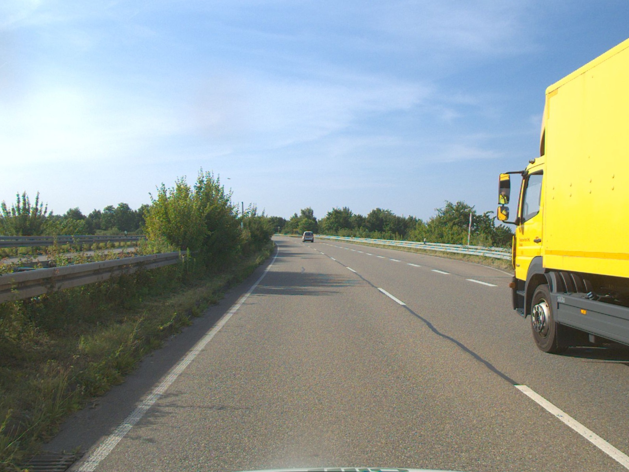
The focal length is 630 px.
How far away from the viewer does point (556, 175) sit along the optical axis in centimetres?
845

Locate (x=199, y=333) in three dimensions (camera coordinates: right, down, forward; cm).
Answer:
(-176, 142, 978)

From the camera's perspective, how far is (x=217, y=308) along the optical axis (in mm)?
13036

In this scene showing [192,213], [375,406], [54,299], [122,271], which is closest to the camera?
[375,406]

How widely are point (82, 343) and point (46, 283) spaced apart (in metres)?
1.00

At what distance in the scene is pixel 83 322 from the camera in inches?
346

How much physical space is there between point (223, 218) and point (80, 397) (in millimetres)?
16589

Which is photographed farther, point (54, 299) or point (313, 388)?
point (54, 299)

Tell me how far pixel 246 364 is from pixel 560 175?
4809 millimetres

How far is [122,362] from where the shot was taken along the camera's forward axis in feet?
23.0

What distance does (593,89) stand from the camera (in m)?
6.87

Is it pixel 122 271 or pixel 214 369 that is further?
pixel 122 271

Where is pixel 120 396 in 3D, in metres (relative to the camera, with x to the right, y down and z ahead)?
(-1.83, 1.43, 6.00)

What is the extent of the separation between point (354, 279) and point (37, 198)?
97.8ft

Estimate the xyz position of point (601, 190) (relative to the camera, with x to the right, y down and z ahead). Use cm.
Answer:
(305, -46, 670)

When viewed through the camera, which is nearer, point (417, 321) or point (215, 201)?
point (417, 321)

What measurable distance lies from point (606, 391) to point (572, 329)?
4.78 feet

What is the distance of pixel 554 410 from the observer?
547 centimetres

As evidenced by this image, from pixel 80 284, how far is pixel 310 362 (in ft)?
12.3

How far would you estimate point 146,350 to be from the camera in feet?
26.6

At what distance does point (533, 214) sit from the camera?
8587mm

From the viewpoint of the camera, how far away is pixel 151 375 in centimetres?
695

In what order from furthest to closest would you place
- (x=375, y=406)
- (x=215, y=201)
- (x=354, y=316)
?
(x=215, y=201), (x=354, y=316), (x=375, y=406)
